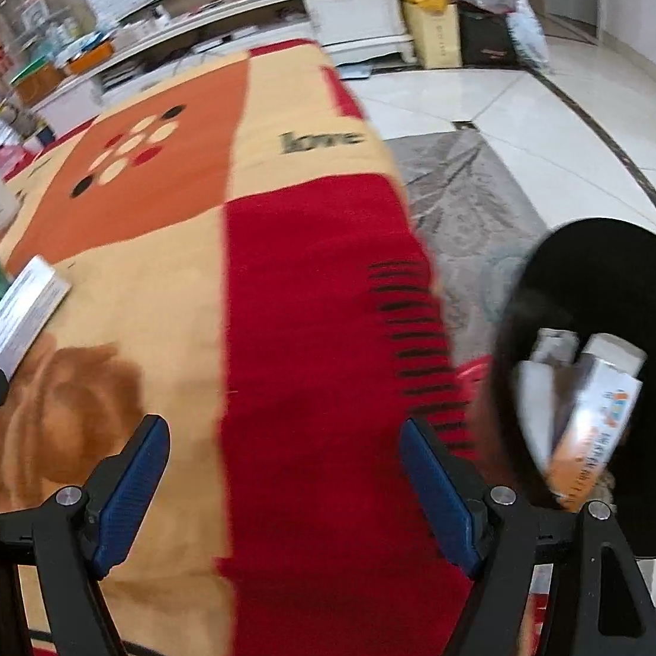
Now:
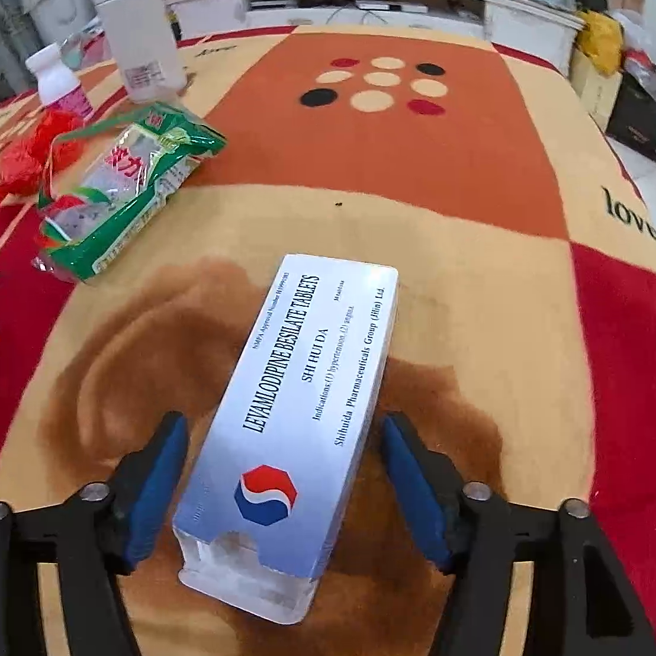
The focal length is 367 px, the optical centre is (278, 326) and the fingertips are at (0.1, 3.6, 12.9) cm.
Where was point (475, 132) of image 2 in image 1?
[176, 157]
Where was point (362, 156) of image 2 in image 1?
[93, 223]
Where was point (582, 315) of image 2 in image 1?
[226, 254]
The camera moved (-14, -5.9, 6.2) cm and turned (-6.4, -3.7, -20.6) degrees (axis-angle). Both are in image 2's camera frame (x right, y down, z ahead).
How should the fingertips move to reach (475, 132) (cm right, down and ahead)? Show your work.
Same point in image 1: (176, 157)
Lens distortion: too large to triangulate
Estimated depth ~ 19.2 cm
Right of the camera ~ 13.1 cm
Down from the camera ~ -12.9 cm
Offset = (right, down, depth) - fingertips = (13.1, -12.9, 19.2) - (0.1, 3.6, 12.9) = (13.0, -16.5, 6.3) cm
If I closed now, would that point be between the fingertips? no
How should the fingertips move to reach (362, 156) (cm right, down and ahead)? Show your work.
Same point in image 1: (93, 223)
Lens distortion: too large to triangulate
Estimated depth ~ 19.6 cm
Right of the camera ~ 4.9 cm
Down from the camera ~ -10.1 cm
Offset = (right, down, depth) - fingertips = (4.9, -10.1, 19.6) - (0.1, 3.6, 12.9) = (4.8, -13.7, 6.7) cm
If I closed now, would that point be between the fingertips? no
